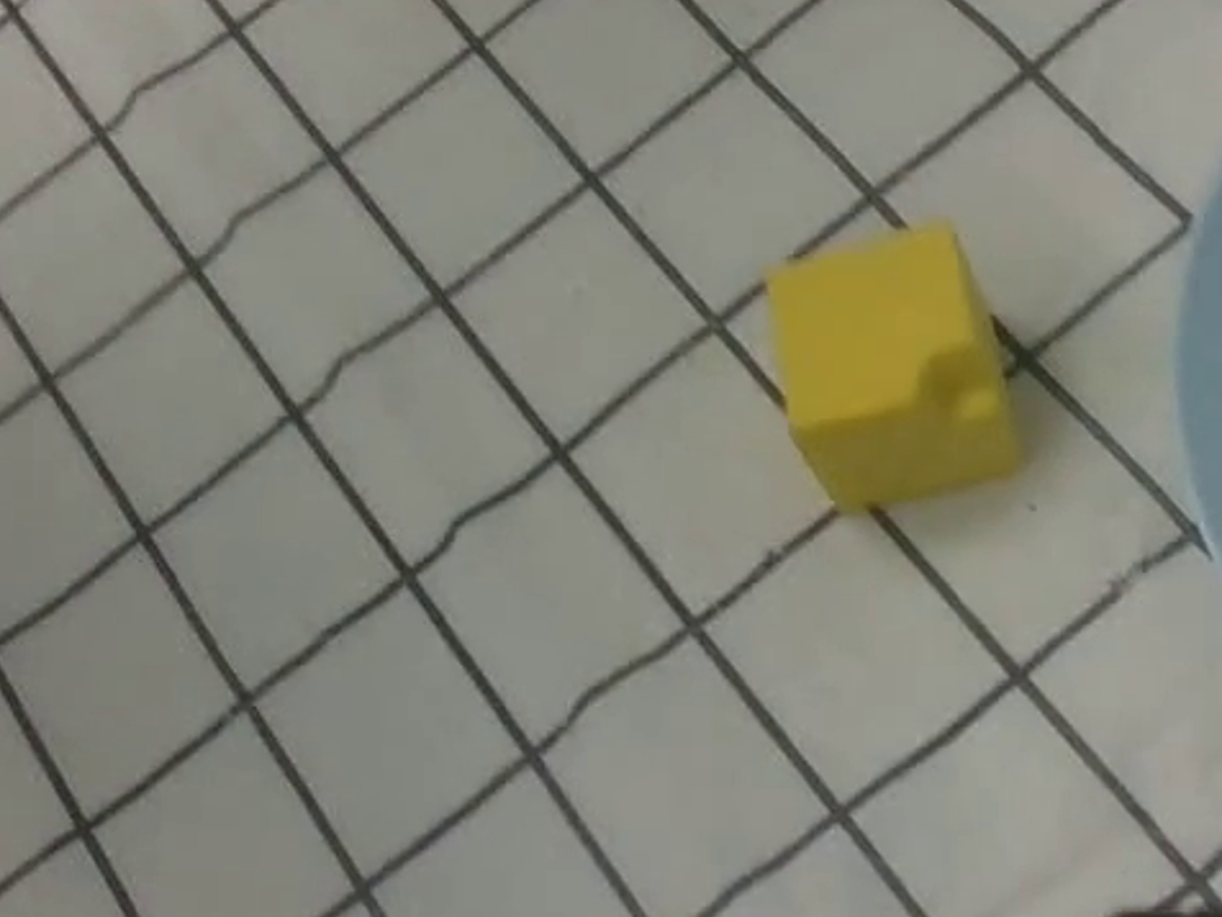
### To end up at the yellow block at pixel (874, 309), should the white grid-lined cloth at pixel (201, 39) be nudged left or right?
right

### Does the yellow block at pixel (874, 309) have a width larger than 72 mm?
No.

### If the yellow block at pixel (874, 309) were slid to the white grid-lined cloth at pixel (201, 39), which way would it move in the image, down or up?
up

